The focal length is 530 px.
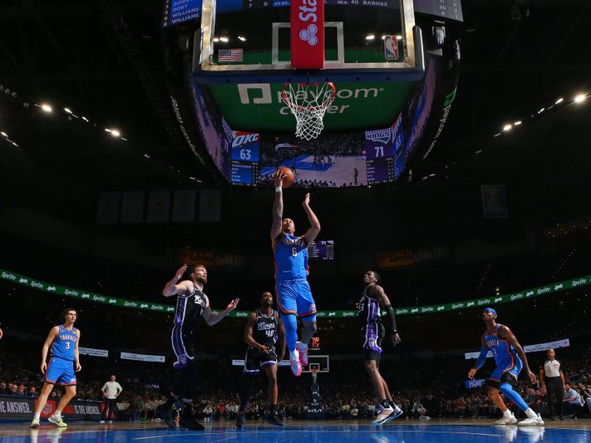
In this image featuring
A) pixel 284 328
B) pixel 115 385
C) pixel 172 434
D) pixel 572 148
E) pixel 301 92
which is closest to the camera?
pixel 172 434

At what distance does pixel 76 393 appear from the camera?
66.0ft

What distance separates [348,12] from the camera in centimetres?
991

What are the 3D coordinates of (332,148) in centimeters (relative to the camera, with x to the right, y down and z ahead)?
(97, -194, 1405)

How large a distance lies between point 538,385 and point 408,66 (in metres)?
18.5

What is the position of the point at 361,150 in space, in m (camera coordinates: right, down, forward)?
(1.73, -1.86, 13.95)

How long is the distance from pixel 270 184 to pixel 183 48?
5291 mm

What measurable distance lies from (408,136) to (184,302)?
758cm

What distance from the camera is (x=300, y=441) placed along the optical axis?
4.55m

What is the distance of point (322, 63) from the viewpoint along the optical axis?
6768mm

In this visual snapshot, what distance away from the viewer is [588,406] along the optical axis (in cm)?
1561

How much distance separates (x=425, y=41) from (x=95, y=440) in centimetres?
762

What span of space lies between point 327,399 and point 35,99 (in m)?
21.2

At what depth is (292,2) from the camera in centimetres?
729

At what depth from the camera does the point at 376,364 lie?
7.75 m

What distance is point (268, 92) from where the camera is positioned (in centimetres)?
1265

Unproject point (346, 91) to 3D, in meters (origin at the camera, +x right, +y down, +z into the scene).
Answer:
(1.21, -3.10, 12.68)

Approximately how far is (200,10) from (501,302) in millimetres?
24652

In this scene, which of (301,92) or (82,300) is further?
(82,300)

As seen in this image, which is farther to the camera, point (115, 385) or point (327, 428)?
point (115, 385)

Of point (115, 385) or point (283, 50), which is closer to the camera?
point (283, 50)

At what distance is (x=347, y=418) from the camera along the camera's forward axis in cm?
2529

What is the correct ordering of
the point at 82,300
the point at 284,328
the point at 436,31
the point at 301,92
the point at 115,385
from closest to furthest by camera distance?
the point at 284,328 → the point at 436,31 → the point at 301,92 → the point at 115,385 → the point at 82,300
